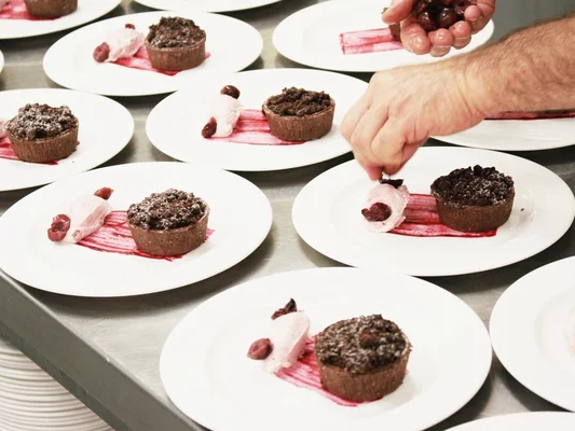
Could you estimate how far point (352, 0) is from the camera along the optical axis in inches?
134

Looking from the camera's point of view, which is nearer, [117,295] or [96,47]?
[117,295]

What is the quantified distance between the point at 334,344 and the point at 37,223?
0.90 metres

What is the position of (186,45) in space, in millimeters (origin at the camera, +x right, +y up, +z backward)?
(-306, 513, -2921)

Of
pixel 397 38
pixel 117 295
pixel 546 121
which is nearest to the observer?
pixel 117 295

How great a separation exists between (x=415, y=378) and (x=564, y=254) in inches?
21.2

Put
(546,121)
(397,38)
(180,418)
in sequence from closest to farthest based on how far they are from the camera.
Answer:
(180,418) < (546,121) < (397,38)

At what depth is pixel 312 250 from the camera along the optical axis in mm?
2081

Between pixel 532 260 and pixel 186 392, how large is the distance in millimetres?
793

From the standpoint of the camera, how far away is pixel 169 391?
1.61 metres

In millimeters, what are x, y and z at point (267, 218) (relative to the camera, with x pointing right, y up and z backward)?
(-45, -6, -2121)

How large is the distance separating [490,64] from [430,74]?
0.13 meters

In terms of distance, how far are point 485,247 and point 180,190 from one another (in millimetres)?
723

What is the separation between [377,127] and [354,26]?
131cm

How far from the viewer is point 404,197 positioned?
211 centimetres

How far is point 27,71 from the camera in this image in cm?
316

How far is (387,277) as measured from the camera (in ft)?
6.09

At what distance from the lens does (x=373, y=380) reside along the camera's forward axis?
156 cm

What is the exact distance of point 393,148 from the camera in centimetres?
201

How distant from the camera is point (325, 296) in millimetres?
1856

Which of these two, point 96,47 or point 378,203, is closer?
point 378,203

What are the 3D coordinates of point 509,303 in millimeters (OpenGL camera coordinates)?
(398, -157, -1739)

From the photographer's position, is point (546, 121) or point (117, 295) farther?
point (546, 121)
